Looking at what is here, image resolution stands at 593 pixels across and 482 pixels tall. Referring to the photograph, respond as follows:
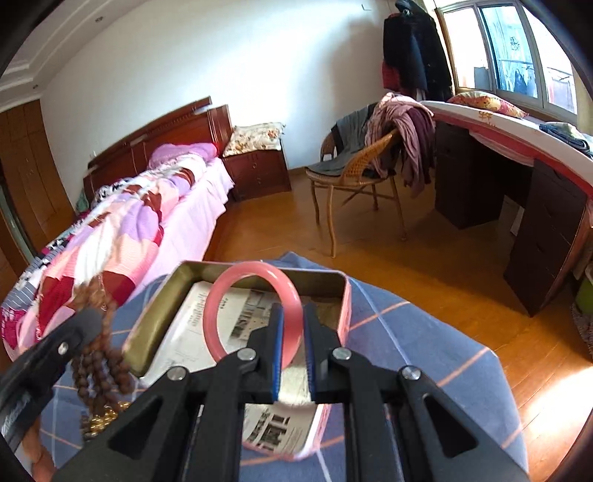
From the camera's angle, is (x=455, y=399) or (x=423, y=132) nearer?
(x=455, y=399)

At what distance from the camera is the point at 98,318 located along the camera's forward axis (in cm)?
10.2

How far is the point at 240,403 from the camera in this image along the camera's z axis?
0.058 metres

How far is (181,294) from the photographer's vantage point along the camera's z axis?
25.6 cm

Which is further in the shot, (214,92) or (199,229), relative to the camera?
(214,92)

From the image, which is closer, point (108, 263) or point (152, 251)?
point (108, 263)

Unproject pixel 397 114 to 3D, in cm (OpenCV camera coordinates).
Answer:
(42.8, -55.2, 70.3)

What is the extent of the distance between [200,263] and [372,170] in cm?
96.7

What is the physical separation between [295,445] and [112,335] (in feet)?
0.924

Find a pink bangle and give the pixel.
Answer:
(244, 293)

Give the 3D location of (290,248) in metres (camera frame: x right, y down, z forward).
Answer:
(0.005, -0.027, 1.366)

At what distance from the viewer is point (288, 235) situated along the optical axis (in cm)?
147.3

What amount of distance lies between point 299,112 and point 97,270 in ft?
6.955

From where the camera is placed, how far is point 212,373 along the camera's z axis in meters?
0.072

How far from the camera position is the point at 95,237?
25.06 inches

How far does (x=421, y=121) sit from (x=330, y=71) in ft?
5.082

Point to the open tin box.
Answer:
(342, 297)

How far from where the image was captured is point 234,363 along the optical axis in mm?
72

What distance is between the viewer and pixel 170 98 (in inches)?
66.27
